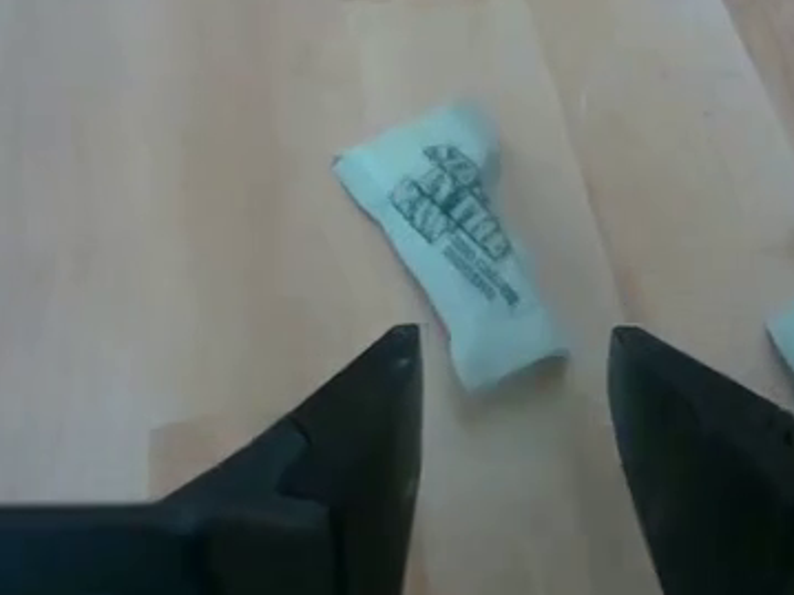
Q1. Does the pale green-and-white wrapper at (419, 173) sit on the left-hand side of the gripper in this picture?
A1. Yes.

